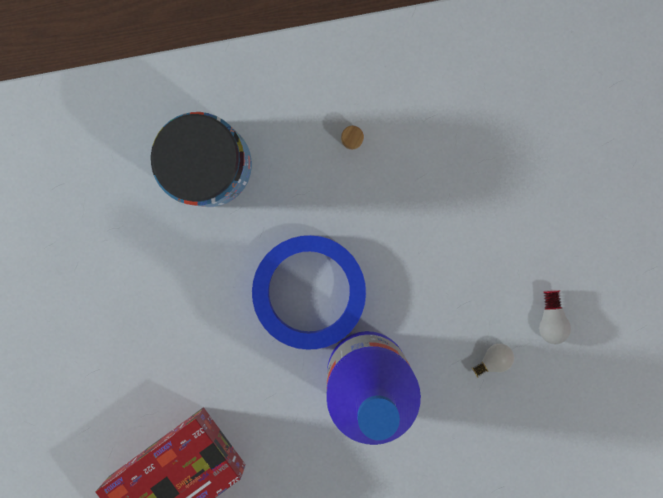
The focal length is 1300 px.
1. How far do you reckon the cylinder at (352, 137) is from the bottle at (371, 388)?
~0.3 meters
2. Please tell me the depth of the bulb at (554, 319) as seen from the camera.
~1.2 meters
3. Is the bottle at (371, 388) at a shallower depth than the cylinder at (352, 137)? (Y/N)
Y
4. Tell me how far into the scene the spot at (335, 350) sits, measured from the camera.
~1.2 meters
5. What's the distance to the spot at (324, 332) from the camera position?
~1.2 meters
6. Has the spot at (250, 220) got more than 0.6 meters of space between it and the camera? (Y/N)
Y
